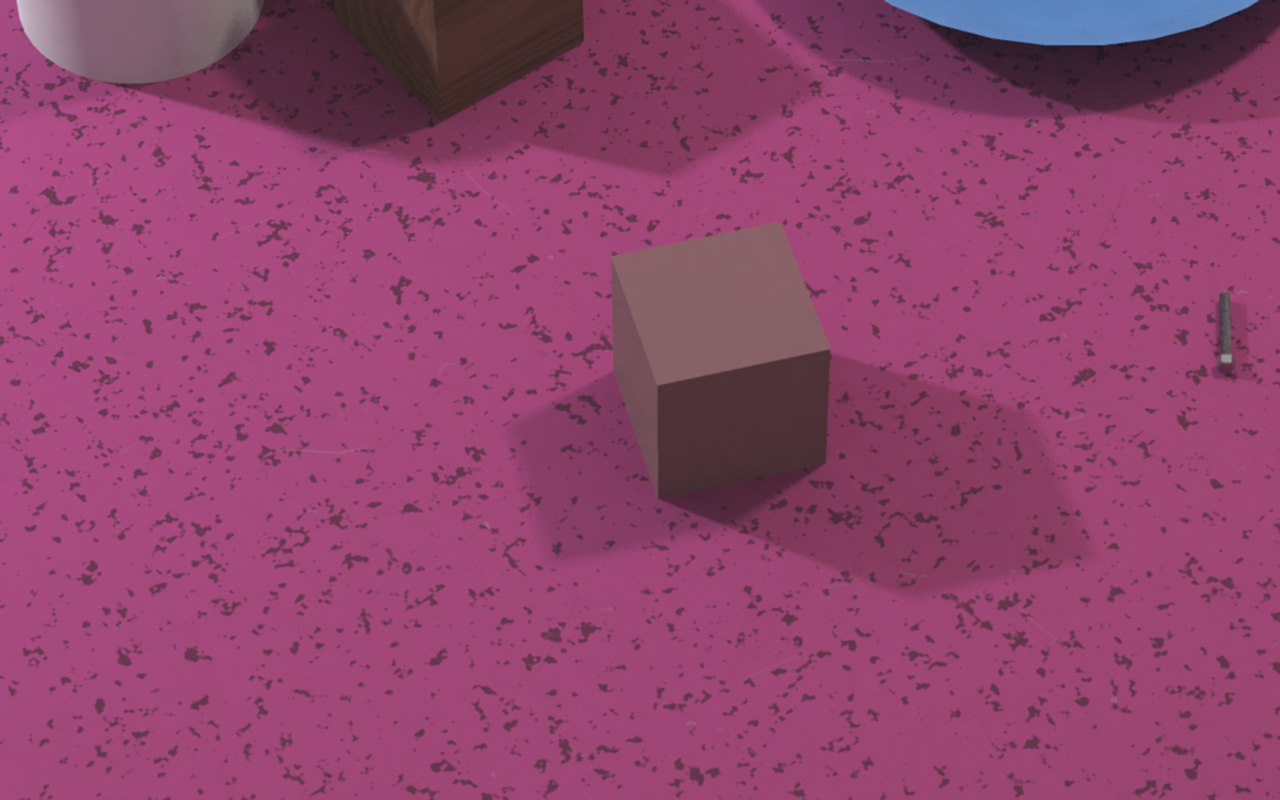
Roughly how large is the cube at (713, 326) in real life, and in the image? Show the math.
Physical span ≈ 6.6 cm
Endpoints: (695, 239), (747, 479)
Apparent span = √((747 − 695)² + (479 − 239)²) = 246 px
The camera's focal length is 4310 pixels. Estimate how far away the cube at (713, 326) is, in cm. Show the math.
Depth = focal length × physical span ÷ apparent span = 4310 × 6.6 ÷ 246 = 115.6 cm
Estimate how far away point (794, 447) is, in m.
1.16
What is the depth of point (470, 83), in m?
1.25
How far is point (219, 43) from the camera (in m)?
1.26
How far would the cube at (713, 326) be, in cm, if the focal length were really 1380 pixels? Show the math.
Depth = focal length × physical span ÷ apparent span = 1380 × 6.6 ÷ 246 = 37.0 cm
